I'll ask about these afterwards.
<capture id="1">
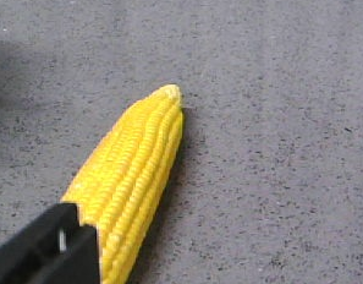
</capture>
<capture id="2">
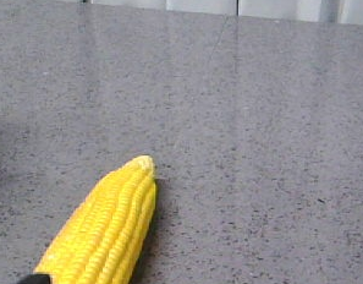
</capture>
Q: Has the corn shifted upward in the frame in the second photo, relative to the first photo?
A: no
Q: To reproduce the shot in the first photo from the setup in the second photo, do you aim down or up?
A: down
